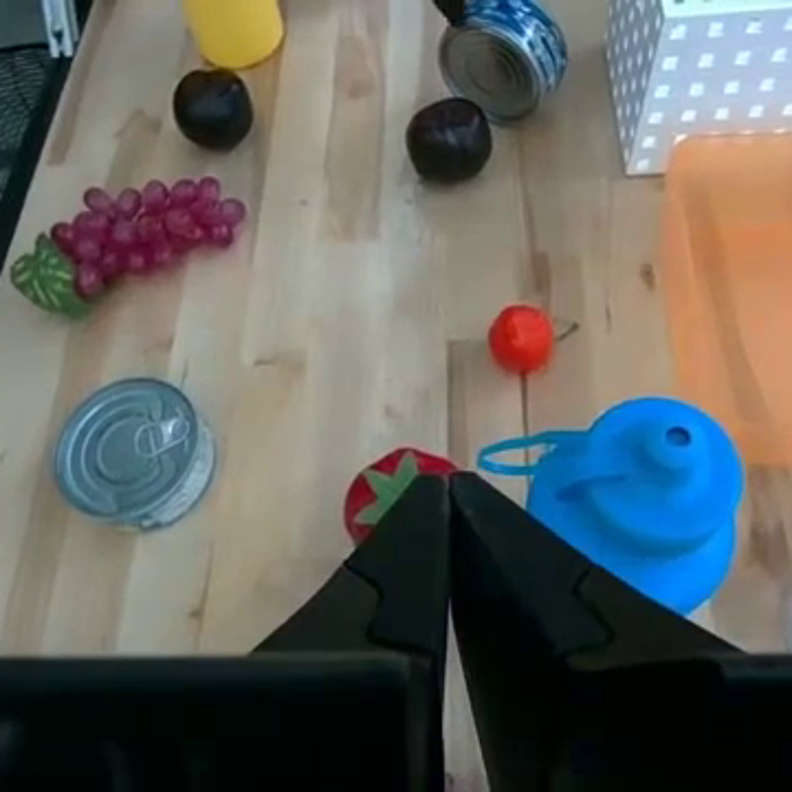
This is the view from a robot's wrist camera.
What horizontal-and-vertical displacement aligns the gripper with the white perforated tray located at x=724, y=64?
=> Right 17.9 cm, up 8.8 cm
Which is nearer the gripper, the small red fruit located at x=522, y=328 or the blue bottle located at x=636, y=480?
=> The blue bottle
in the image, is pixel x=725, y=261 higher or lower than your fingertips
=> Higher
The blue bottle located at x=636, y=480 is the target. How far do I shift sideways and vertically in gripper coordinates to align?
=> Right 6.0 cm, down 4.0 cm
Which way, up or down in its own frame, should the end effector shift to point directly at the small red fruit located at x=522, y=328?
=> Down
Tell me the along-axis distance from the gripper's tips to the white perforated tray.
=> Around 34.9 cm
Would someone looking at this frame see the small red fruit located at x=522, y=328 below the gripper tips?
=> No
